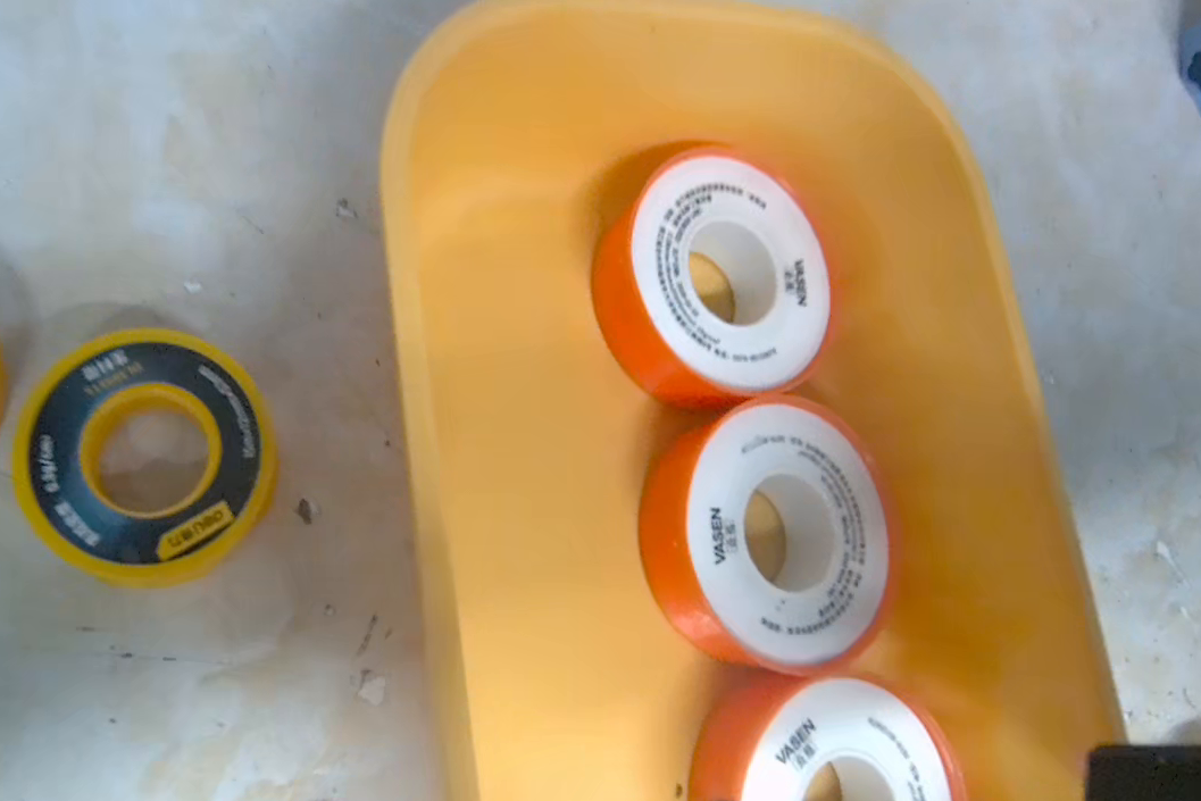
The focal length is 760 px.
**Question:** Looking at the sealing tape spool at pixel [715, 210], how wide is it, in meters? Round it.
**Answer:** About 0.07 meters.

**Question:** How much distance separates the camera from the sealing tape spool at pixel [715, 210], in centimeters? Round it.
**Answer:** About 22 centimeters.

